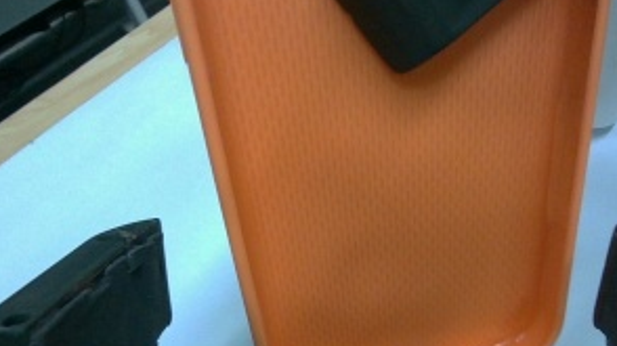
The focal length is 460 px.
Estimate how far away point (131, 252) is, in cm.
9.4
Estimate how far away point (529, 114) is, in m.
0.083
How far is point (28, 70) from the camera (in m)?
1.708
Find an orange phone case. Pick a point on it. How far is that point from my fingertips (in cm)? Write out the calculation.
Where the fingertips would meet: at (378, 255), depth ≈ 11.4 cm
Orange phone case: at (399, 177), depth ≈ 8.5 cm
Ahead = object depth - fingertip depth = 8.5 - 11.4 = -2.9 cm
Right of the fingertips ≈ 0.2 cm
Down from the fingertips ≈ -1.6 cm
Total distance = √(ahead² + right² + down²) = √((-2.9)² + 0.2² + (-1.6)²) = 3.3 cm
